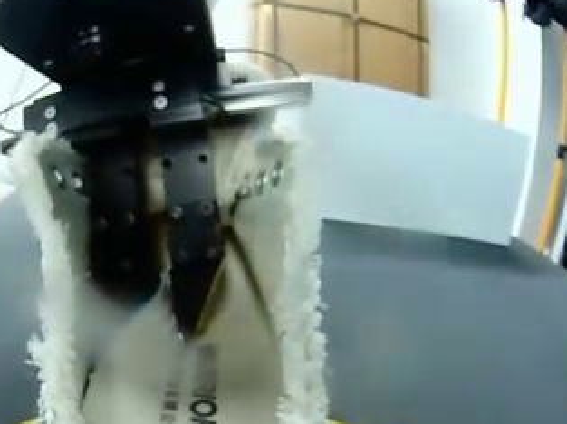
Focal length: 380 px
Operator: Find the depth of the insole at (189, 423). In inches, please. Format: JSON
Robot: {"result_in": 3.7}
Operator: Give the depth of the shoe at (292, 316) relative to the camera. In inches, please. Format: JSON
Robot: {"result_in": 3.6}
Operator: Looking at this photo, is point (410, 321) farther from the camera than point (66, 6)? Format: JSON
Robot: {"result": true}
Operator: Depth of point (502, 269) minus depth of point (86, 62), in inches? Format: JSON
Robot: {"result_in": 8.9}
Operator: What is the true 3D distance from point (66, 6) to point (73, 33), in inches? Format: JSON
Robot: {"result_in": 0.6}
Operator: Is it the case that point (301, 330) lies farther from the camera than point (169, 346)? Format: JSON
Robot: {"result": false}
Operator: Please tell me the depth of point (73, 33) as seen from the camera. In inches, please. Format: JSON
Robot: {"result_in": 4.0}
